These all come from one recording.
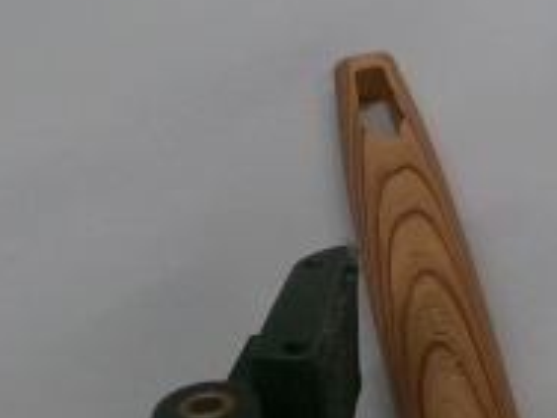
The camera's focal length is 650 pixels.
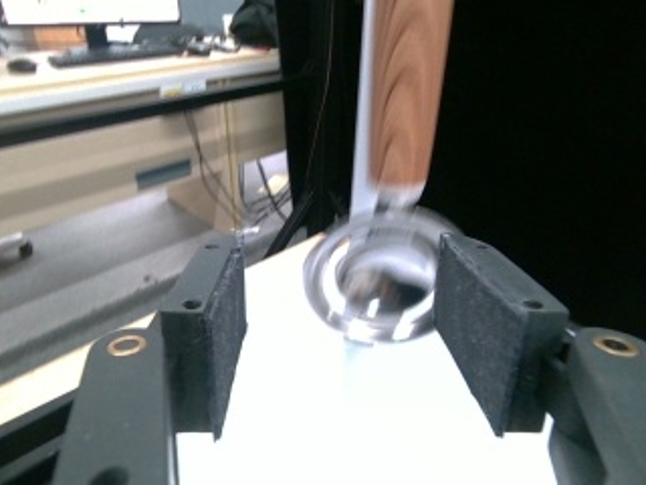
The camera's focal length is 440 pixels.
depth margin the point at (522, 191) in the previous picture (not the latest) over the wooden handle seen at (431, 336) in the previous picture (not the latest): 3.1 centimeters
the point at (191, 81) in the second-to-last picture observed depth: 17.5 centimeters
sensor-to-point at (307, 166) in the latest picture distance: 144.4 centimeters
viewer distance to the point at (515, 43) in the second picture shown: 105.0 centimeters
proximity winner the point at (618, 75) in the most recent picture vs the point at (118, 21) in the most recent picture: the point at (618, 75) in the most recent picture
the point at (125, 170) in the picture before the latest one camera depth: 16.6 centimeters
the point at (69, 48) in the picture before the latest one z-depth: 18.6 centimeters
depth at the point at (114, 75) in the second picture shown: 129.4 centimeters
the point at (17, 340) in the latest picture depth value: 130.3 centimeters
